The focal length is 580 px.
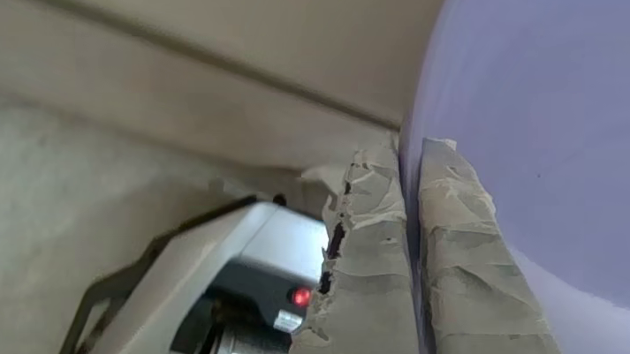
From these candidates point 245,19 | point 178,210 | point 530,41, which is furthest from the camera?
point 178,210

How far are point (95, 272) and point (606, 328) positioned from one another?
0.980 m

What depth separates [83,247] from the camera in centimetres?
101.4

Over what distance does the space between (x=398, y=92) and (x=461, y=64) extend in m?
0.079

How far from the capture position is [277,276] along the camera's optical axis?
87.8 centimetres

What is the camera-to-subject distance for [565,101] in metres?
0.163

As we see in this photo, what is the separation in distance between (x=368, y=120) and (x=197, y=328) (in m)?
0.720

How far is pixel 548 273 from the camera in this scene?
0.161 meters

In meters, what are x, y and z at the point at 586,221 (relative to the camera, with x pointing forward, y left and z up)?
(0.165, -0.081, -0.013)

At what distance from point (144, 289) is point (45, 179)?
311mm

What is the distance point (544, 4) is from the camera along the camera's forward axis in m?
0.158

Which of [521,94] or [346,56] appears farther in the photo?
[346,56]

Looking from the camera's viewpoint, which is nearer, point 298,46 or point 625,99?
point 625,99

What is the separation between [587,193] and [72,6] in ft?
0.572

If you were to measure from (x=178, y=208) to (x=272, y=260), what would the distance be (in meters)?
0.271

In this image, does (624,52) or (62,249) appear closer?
(624,52)

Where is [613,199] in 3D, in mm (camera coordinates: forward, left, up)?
(168, -92, -7)

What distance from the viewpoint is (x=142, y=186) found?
1.042 meters

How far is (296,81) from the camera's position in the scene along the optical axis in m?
0.214

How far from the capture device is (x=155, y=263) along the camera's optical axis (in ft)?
2.747

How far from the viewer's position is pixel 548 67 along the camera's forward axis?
160 mm

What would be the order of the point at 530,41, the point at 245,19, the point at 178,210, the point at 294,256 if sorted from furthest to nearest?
1. the point at 178,210
2. the point at 294,256
3. the point at 245,19
4. the point at 530,41

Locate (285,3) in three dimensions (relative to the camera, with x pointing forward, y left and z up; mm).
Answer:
(213, 10, 64)
